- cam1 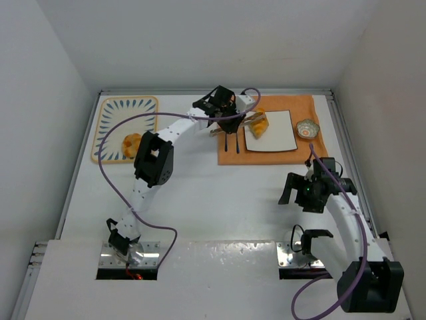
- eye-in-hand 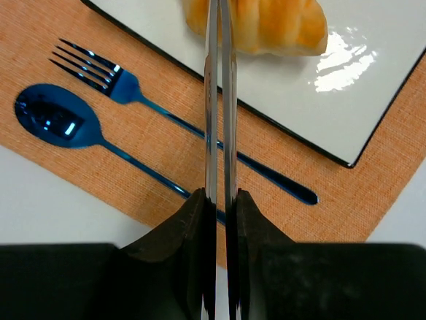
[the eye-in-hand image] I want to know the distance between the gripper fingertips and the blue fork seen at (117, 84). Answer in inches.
About 4.8 inches.
